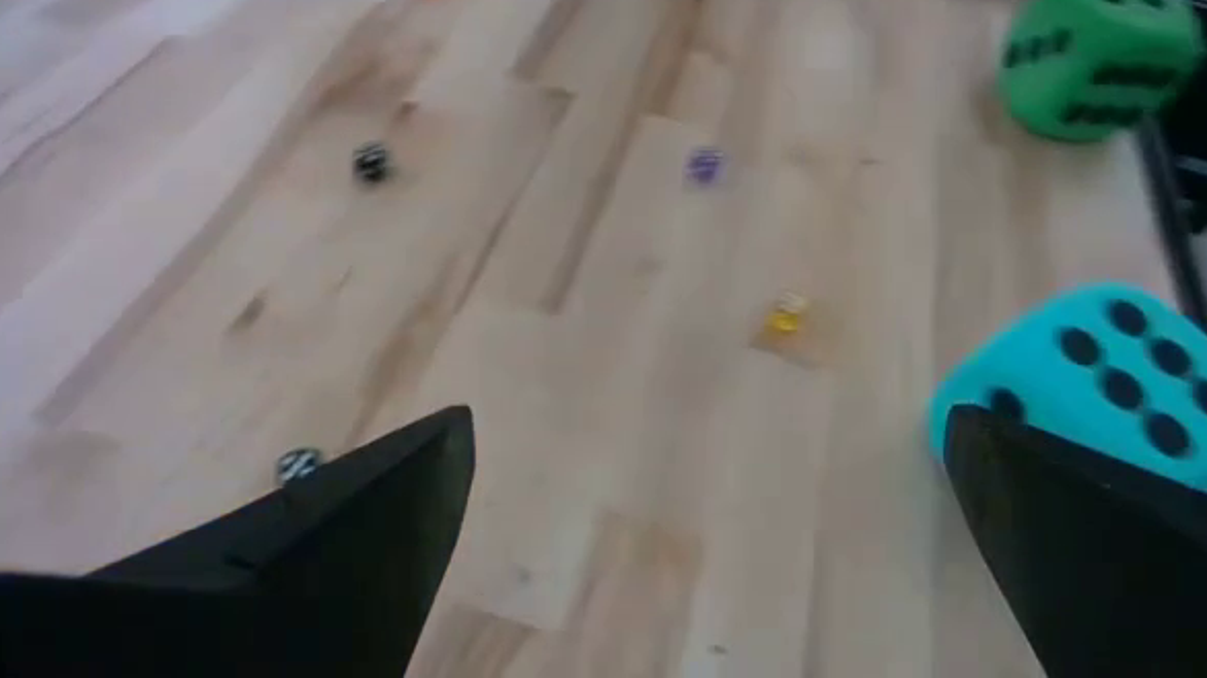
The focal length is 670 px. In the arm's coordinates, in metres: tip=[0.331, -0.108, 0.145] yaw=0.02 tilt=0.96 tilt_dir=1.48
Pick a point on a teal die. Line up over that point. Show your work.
Teal die: at (1113, 378)
Going straight down, the gripper lands at: (620, 615)
Error right in the image ≈ 0.162 m
Error up in the image ≈ 0.065 m
Image right, in the arm's axes = (cos(yaw), sin(yaw)) = (cos(0.02), sin(0.02)) = (1.000, 0.020)
Image up, in the arm's axes = (-sin(yaw), cos(yaw)) = (-0.020, 1.000)
Move = error right × image right + error up × image up = 0.162 × (1.000, 0.020) + 0.065 × (-0.020, 1.000) = (0.161, 0.068) m
Goal = tip + move = (0.331, -0.108) + (0.161, 0.068) = (0.492, -0.040) m
Length of the move = √(0.161² + 0.068²) = 0.175 m
Lined up already (within 0.02 m)? 0.175 ≥ 0.02, so no
